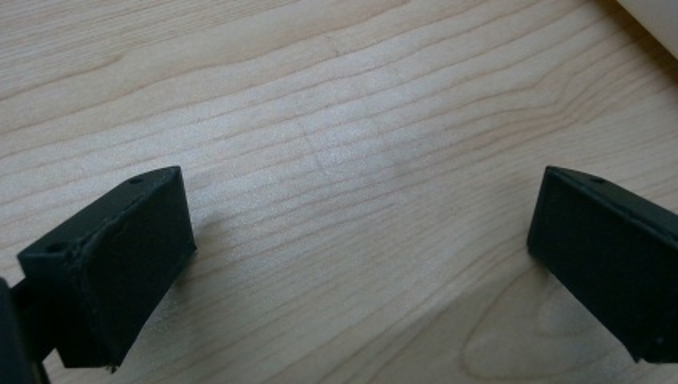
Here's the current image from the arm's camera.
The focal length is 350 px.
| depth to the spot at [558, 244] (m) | 0.08 |
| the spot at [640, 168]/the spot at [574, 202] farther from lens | spot at [640, 168] |
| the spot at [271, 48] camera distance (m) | 0.12 |
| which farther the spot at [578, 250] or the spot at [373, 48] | spot at [373, 48] |
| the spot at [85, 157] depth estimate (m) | 0.10 |
